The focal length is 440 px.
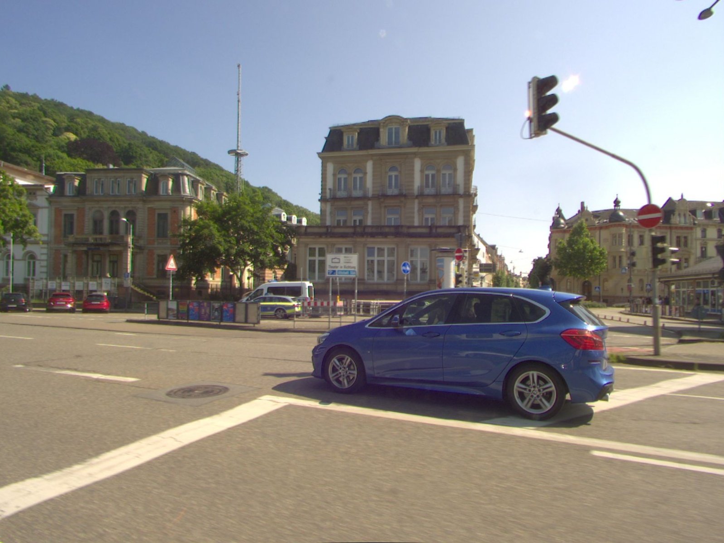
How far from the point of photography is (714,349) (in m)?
13.6

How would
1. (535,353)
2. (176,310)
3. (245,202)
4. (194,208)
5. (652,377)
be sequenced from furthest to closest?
(194,208), (245,202), (176,310), (652,377), (535,353)

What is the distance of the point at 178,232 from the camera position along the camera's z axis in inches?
1825

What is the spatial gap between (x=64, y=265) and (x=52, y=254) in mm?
1737

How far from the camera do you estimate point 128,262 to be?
4406 centimetres

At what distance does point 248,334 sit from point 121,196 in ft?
121

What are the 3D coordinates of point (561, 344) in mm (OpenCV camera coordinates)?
(2299, 803, 5054)

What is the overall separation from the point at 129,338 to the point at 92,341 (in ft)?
4.75

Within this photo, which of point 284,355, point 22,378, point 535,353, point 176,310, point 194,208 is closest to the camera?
point 535,353

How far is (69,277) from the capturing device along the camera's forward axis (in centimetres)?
4747

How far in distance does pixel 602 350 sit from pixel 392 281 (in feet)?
109

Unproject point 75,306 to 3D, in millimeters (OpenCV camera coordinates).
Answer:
(-22246, 2642, 34946)

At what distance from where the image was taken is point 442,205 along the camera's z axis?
43532mm

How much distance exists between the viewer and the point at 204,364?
9012mm

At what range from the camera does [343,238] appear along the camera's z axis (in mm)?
38409

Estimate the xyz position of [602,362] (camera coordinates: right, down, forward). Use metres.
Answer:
(2.68, 0.97, 4.86)

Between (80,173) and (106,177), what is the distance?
4.03 m

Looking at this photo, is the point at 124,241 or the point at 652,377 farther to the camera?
the point at 124,241

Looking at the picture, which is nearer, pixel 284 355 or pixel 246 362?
pixel 246 362

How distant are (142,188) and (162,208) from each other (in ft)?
9.37

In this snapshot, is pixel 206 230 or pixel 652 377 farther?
pixel 206 230

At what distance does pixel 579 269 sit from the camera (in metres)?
70.2

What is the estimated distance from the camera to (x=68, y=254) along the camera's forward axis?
48.2 m
